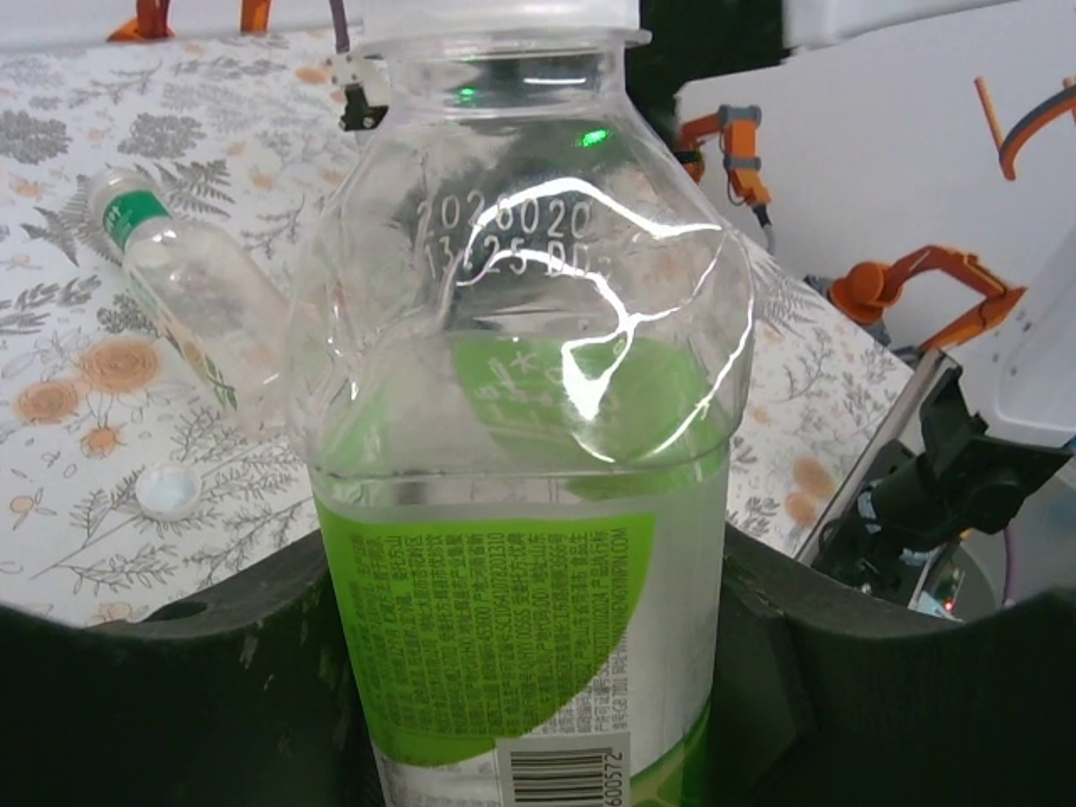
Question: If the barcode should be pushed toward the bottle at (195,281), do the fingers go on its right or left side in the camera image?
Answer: right

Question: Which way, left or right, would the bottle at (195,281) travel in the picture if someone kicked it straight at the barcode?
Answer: right

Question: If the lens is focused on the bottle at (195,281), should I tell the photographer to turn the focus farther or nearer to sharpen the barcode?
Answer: nearer

